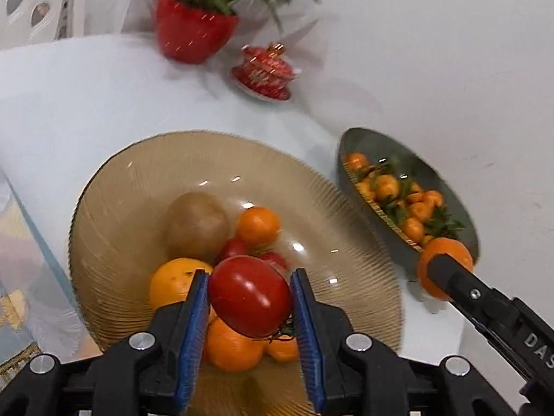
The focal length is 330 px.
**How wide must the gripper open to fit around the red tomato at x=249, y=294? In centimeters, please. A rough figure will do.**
3 cm

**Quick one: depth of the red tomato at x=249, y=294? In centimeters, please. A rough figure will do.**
11 cm

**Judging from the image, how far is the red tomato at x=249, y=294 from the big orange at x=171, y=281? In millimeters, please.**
130 mm

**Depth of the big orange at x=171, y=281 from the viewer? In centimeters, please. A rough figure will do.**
23 cm

